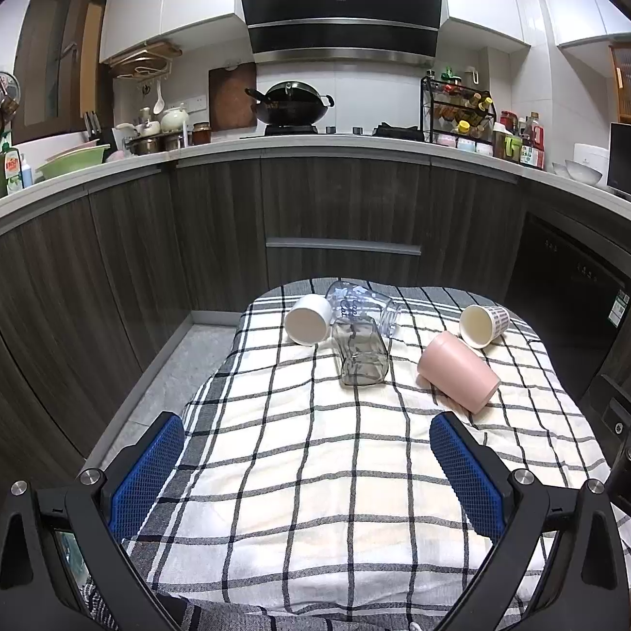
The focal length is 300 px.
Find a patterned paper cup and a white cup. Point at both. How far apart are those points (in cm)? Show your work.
Patterned paper cup: at (484, 325), depth ~ 44.0 cm
White cup: at (308, 319), depth ~ 45.2 cm
Gap across the image ~ 29.6 cm
Depth gap = 45.2 - 44.0 = 1.2 cm
Distance = sqrt(gap across the image**2 + depth gap**2) = sqrt(29.6**2 + 1.2**2) = 29.6 cm
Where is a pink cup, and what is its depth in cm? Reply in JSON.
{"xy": [458, 372], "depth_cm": 34.5}
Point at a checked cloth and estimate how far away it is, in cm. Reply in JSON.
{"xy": [310, 486], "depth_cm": 27.7}
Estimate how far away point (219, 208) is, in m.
1.047
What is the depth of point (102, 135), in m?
0.944
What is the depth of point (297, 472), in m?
0.293
